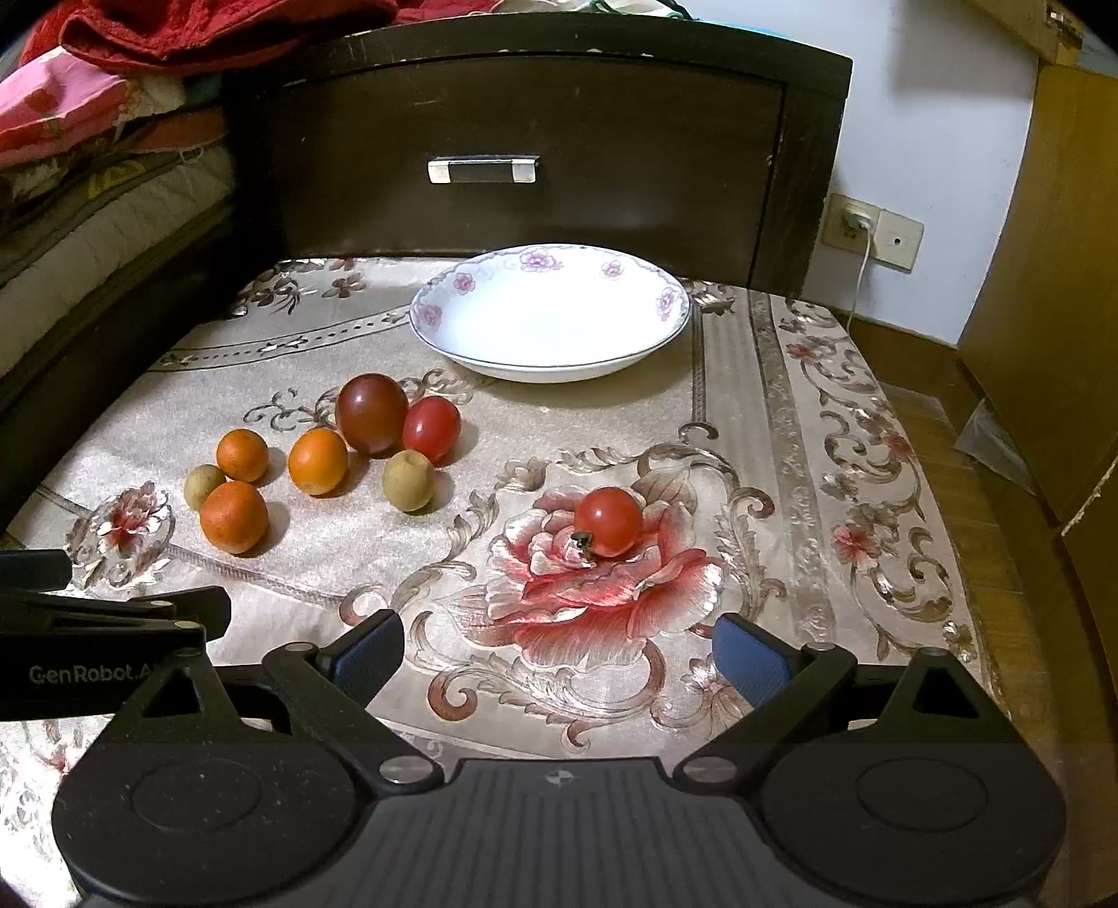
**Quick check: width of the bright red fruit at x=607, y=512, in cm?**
2.3

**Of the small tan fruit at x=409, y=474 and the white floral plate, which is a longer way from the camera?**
white floral plate

